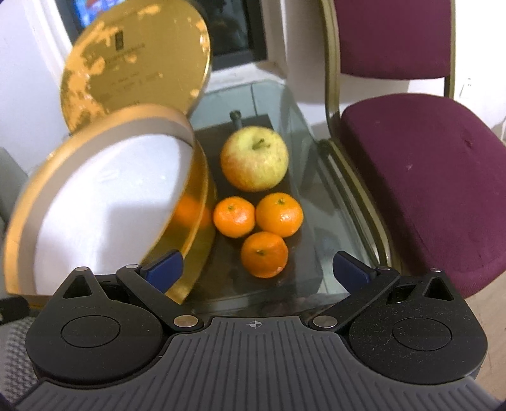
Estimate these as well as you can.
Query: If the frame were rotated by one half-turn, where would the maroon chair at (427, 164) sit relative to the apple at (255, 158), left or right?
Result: left
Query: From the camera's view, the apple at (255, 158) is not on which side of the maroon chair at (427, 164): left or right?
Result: right
